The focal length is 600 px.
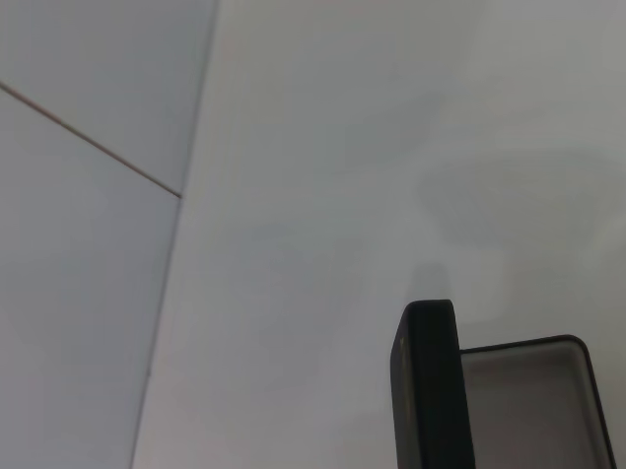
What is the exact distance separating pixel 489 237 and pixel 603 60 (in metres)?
0.115

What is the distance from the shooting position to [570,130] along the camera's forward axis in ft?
1.084

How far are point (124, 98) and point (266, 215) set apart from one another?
5.30 inches

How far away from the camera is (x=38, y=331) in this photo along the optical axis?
0.358 meters

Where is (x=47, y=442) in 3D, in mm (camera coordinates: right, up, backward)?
(-154, -122, -351)

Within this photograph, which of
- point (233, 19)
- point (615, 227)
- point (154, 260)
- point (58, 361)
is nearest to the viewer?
point (615, 227)

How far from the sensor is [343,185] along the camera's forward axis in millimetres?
411

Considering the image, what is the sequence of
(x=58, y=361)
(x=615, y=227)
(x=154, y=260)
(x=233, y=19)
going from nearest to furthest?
(x=615, y=227)
(x=58, y=361)
(x=154, y=260)
(x=233, y=19)

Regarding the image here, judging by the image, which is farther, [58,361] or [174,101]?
[174,101]

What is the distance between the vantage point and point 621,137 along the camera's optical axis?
31.9 cm

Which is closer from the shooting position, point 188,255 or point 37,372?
point 37,372

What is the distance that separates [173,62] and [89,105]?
0.099 metres

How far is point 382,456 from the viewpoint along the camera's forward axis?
1.055 feet

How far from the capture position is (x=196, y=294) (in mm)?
446

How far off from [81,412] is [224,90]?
28.9 cm

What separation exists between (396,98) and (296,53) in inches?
4.72

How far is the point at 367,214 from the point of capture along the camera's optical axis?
0.391m

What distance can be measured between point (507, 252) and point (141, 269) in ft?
0.819

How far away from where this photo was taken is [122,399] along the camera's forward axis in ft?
1.312

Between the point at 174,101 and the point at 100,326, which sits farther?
the point at 174,101

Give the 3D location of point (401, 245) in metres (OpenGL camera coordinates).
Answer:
(0.054, -0.007, -0.367)

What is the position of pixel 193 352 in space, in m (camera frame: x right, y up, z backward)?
(-0.085, -0.084, -0.426)

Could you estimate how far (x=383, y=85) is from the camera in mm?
426
